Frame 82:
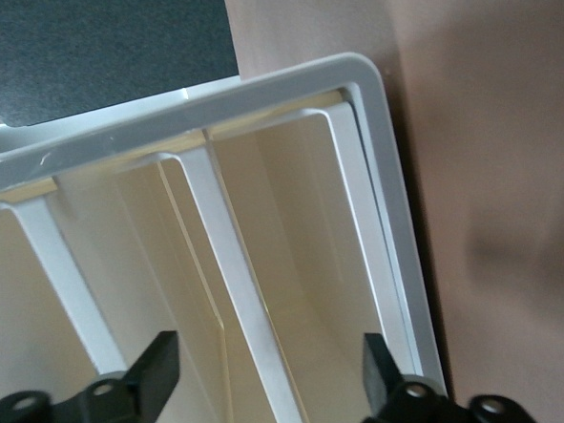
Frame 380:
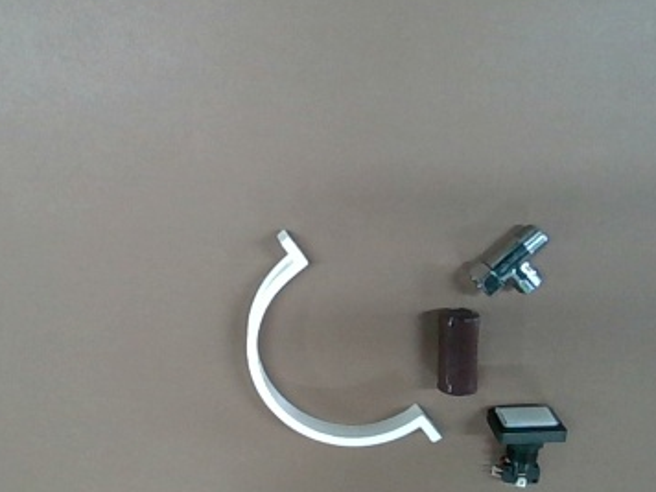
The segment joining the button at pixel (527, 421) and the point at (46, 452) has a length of 38.1cm.
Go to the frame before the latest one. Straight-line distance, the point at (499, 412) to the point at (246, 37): 49.2cm.
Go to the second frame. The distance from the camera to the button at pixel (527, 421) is 56.0cm.
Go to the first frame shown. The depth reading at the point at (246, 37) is 48.6cm.
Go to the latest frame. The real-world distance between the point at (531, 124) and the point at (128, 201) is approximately 29.8cm.
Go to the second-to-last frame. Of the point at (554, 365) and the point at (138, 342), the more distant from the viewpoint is the point at (138, 342).
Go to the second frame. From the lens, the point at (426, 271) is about 55.4cm away.
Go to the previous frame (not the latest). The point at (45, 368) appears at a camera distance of 20.5cm.
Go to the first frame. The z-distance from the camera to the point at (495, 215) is 12.8cm.
